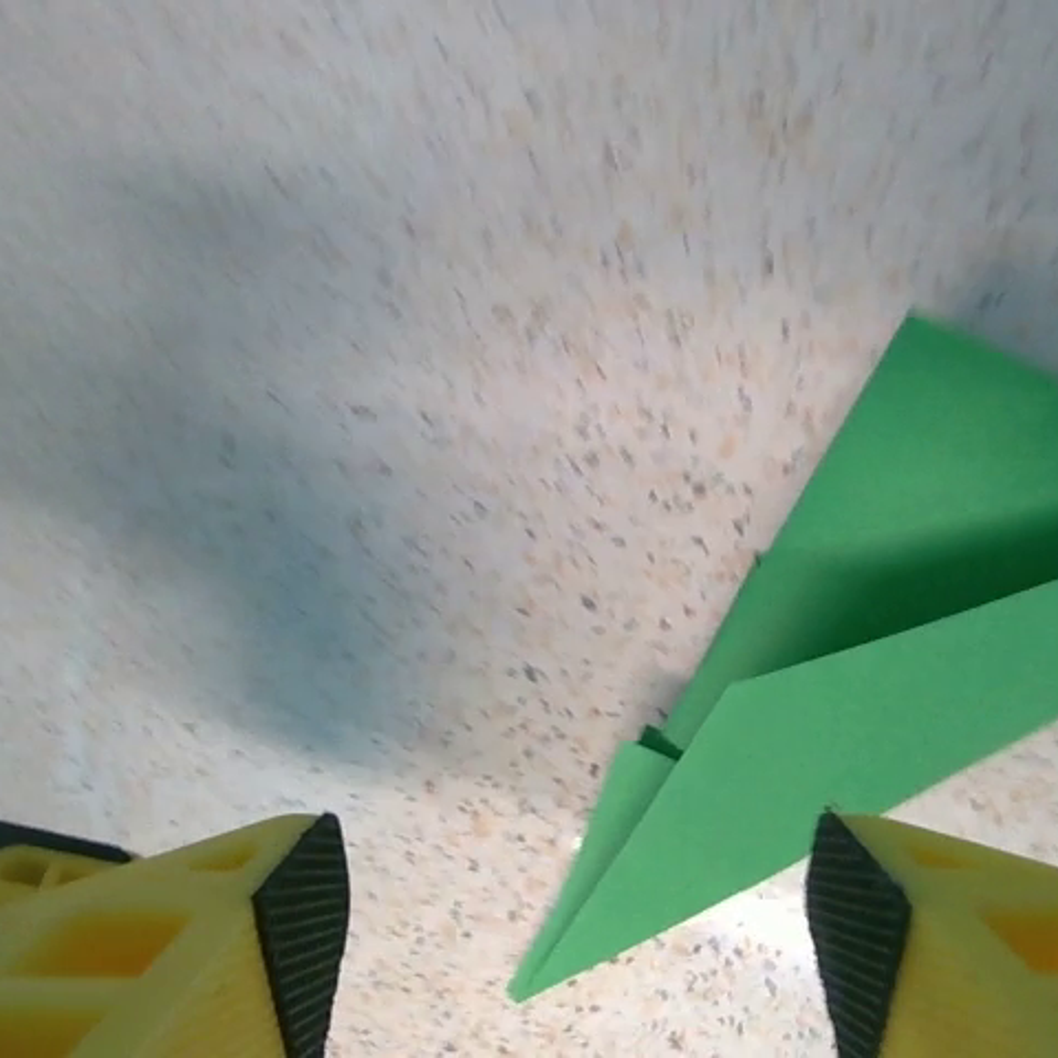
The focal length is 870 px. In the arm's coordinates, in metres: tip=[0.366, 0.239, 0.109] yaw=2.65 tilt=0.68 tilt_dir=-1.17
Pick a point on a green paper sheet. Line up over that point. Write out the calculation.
Green paper sheet: at (999, 545)
Where the gripper would land: (837, 680)
Offset right in the image ≈ 0.030 m
Offset up in the image ≈ 0.029 m
Image right, in the arm's axes = (cos(yaw), sin(yaw)) = (cos(2.65), sin(2.65)) = (-0.882, 0.472)
Image up, in the arm's axes = (-sin(yaw), cos(yaw)) = (-0.472, -0.882)
Move = offset right × image right + offset up × image up = 0.030 × (-0.882, 0.472) + 0.029 × (-0.472, -0.882) = (-0.040, -0.011) m
New position = tip + move = (0.366, 0.239) + (-0.040, -0.011) = (0.326, 0.228) m
Distance to move = √((-0.040)² + (-0.011)²) = 0.041 m
Lined up before moving (within 0.02 m)? 0.041 ≥ 0.02, so no
